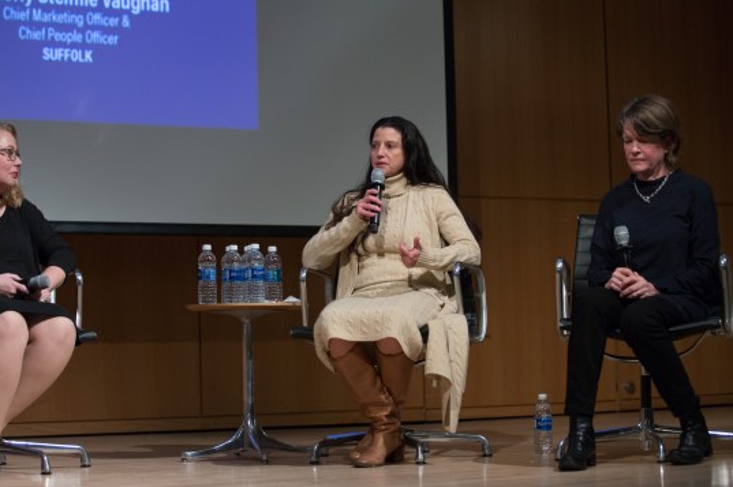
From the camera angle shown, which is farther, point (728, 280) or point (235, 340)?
point (235, 340)

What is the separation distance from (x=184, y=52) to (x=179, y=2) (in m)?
0.22

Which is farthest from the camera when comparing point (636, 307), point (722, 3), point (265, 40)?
point (722, 3)

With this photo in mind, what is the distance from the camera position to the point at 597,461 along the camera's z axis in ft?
12.4

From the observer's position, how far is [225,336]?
5.44 metres

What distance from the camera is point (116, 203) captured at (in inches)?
191

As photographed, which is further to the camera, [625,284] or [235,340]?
[235,340]

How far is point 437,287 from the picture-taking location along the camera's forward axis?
401 cm

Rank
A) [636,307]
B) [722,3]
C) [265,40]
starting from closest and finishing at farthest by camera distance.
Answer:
[636,307]
[265,40]
[722,3]

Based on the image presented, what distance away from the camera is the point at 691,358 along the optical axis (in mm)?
6297

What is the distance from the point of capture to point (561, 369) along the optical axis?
236 inches

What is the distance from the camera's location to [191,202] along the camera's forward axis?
4968 mm

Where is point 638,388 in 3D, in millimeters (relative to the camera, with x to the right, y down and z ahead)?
(1455, 775, 6166)

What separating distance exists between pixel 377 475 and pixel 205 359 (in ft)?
6.68

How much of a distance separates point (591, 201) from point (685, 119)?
0.78m

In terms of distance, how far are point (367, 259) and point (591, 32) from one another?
2.68m

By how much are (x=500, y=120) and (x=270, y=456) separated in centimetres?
245

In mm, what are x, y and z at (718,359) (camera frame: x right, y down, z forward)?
(1952, 643, 6389)

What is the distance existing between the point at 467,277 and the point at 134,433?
6.36 feet

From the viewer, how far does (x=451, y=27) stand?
18.1ft

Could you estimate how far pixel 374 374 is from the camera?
383 centimetres

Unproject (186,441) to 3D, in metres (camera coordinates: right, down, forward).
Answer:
(-0.77, 0.85, 4.89)

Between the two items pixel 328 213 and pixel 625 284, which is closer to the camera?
pixel 625 284
